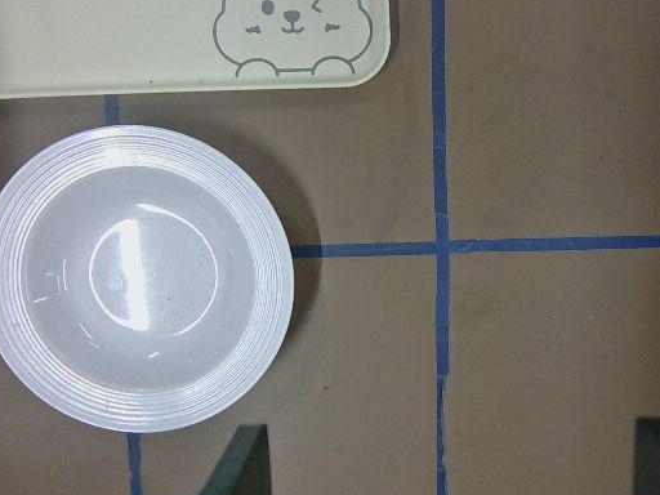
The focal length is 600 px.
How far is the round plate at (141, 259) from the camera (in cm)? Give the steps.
Physical size ≈ 22.2 cm
Edges: (141, 126), (141, 431)
Apparent size = 431 - 126 = 305 px
Depth = focal length · physical size / apparent size = 600 · 22.2 / 305 = 43.7 cm
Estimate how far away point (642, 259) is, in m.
0.468
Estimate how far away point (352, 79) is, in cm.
44.2
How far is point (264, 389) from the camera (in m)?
0.467
